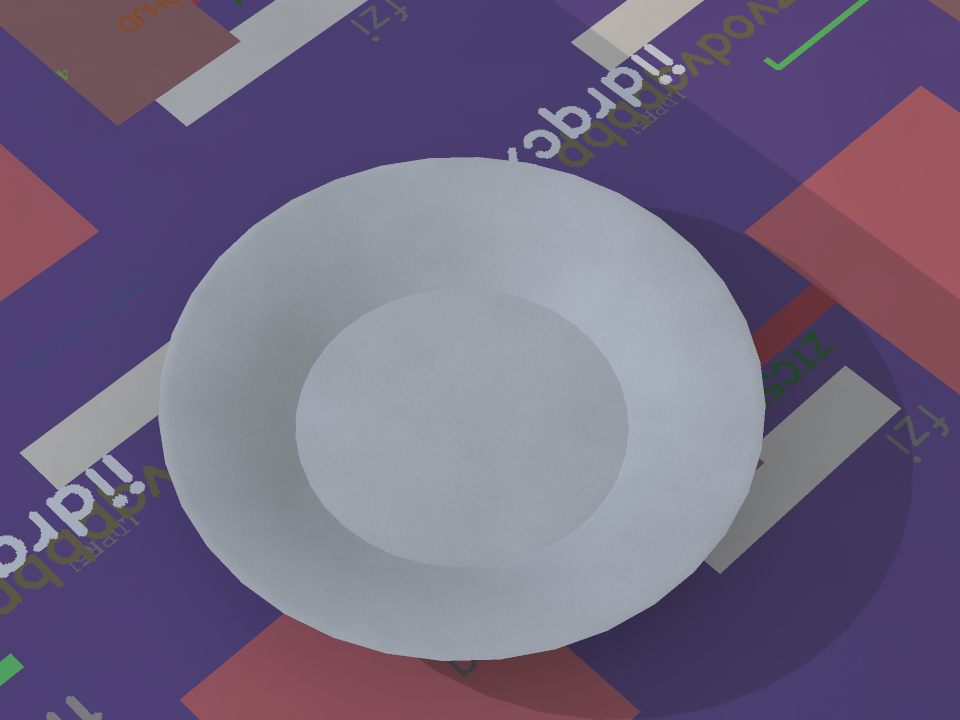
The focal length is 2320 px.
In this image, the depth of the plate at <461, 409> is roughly 61.2 cm.
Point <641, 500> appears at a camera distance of 59.0 cm.
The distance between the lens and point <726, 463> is 58.7 cm.
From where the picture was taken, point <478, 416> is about 61.0 cm away.
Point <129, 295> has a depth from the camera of 63.7 cm.
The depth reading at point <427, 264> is 63.5 cm.
